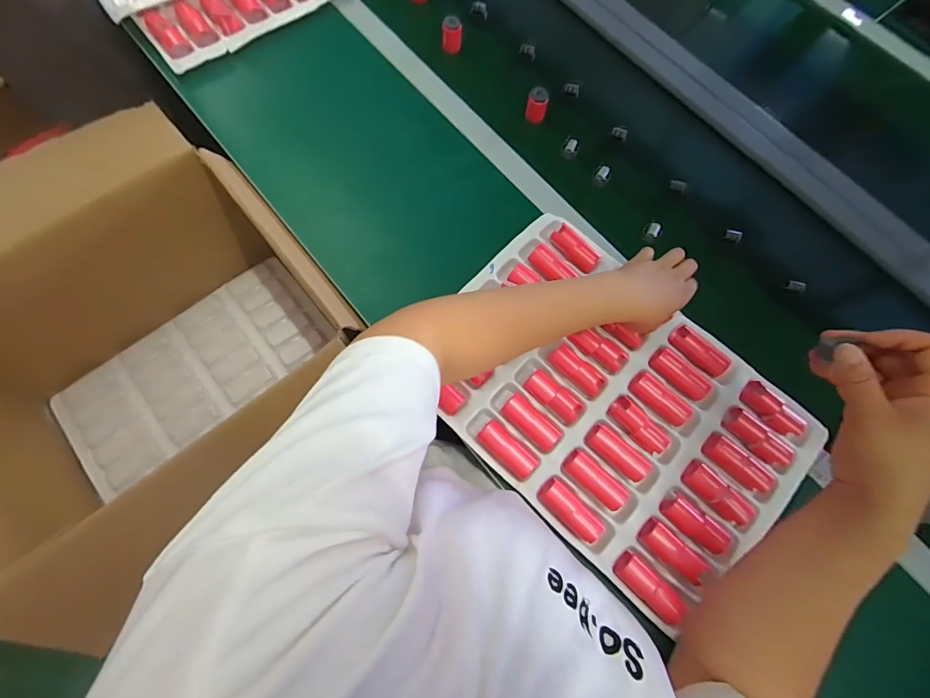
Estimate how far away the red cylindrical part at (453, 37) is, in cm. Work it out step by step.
Edge pixels: (451, 15), (451, 55)
Actual span ≈ 6.7 cm
Apparent span = 55 − 15 = 40 px
Focal length ≈ 410 px
Distance = focal length × actual span ÷ apparent span = 410 × 6.7 ÷ 40 = 68.7 cm
